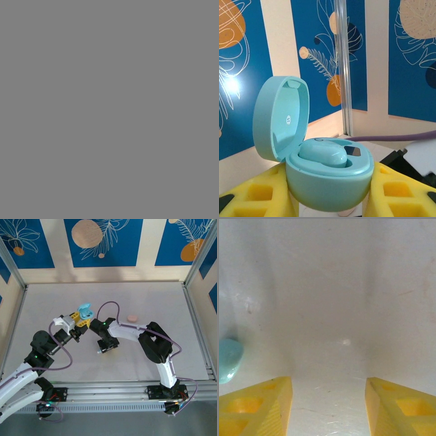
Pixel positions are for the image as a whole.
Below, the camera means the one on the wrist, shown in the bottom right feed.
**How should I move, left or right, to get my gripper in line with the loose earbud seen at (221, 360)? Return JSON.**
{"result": "left"}

